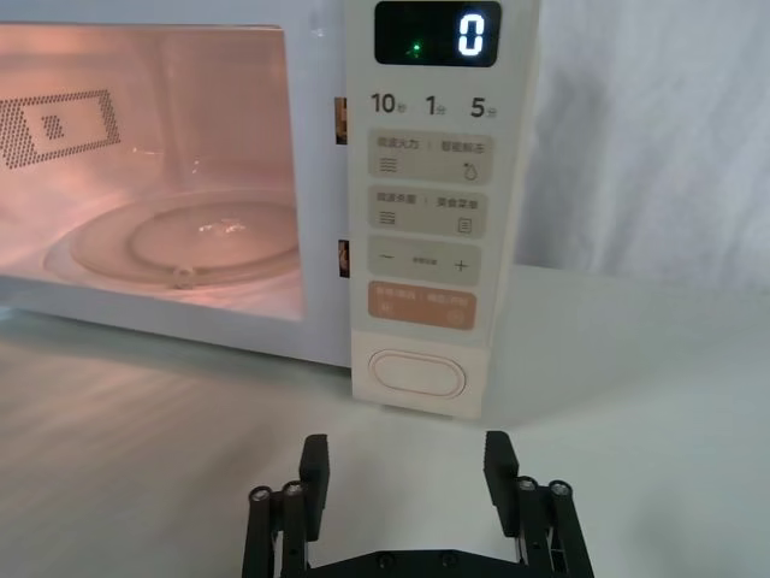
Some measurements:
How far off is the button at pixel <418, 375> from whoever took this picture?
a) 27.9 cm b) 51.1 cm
a)
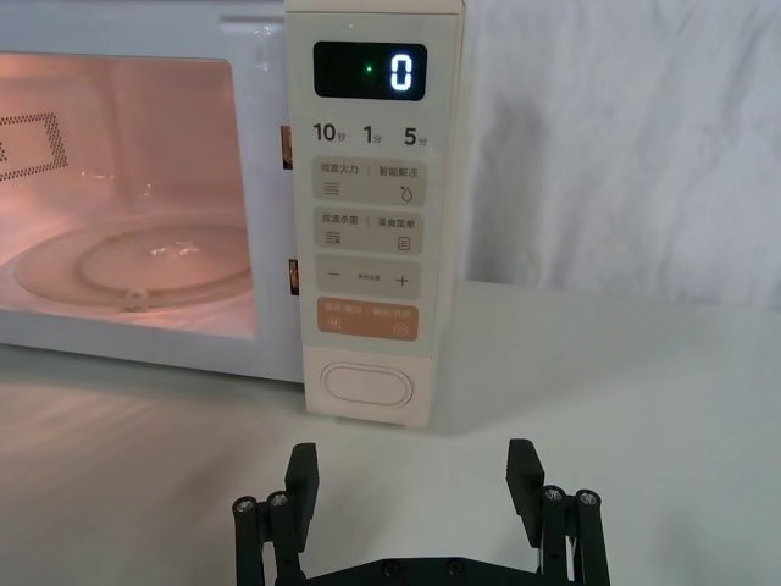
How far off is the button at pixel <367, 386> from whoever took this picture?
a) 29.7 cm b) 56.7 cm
a)
